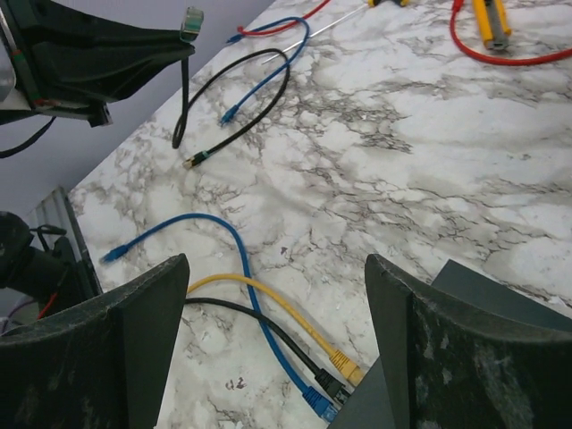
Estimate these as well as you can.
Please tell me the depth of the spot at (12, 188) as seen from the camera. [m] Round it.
0.69
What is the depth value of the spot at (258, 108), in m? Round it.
0.55
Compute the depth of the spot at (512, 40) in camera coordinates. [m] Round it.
0.40
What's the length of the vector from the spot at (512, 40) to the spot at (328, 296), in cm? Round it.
36
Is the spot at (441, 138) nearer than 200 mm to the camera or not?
no
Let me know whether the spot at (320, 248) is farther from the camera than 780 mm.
no
